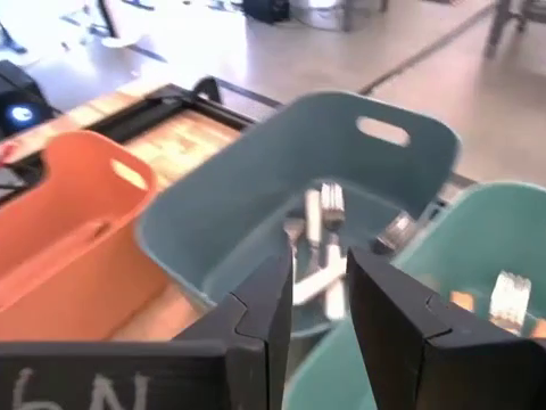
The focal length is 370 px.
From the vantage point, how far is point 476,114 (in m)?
2.039

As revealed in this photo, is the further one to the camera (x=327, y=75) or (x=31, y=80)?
(x=327, y=75)

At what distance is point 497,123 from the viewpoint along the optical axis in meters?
1.958

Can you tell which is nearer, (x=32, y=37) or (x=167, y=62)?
(x=167, y=62)

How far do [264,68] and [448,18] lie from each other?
5.633 ft

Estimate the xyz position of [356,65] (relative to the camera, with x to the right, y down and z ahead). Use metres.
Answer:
(0.599, -0.996, 2.610)

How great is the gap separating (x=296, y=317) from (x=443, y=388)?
11.86 inches

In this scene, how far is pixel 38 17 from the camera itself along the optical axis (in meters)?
3.438

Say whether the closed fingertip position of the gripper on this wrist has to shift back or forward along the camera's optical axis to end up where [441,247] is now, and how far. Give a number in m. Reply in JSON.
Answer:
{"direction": "forward", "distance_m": 0.177}

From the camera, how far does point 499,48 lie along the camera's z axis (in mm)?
2597

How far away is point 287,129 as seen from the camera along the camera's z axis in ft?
1.375

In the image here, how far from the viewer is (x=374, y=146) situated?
1.370 ft

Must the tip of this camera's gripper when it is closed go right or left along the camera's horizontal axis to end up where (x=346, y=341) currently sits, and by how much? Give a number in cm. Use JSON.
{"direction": "right", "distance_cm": 2.9}

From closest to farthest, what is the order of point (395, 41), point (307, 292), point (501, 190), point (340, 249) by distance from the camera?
1. point (501, 190)
2. point (307, 292)
3. point (340, 249)
4. point (395, 41)

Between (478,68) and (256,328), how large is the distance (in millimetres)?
2885

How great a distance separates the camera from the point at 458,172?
171.5 cm

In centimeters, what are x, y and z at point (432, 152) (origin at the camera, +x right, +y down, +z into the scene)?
(16.0, -5.3, 36.2)

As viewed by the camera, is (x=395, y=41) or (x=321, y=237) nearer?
(x=321, y=237)

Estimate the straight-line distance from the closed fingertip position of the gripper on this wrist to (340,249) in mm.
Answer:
296

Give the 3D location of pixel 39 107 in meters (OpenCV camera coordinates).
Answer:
(-1.082, -0.452, 1.761)

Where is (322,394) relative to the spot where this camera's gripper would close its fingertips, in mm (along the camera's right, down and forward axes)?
(13, 95, 111)

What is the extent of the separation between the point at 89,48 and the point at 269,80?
6.205 ft

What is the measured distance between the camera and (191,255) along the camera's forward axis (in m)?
0.360

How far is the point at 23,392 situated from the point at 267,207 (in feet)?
1.307

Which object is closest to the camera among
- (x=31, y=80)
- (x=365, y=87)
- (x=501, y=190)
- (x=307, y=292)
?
(x=501, y=190)

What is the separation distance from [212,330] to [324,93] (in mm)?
392

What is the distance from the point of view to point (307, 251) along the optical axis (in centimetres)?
39.8
